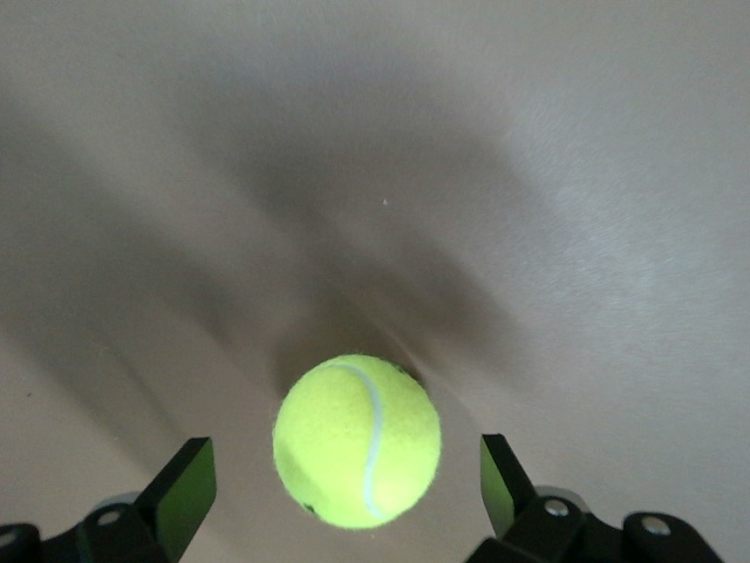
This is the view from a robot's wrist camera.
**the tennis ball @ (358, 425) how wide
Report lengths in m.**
Probably around 0.063 metres.

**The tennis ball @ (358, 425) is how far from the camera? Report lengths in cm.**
Estimated at 15.8 centimetres.

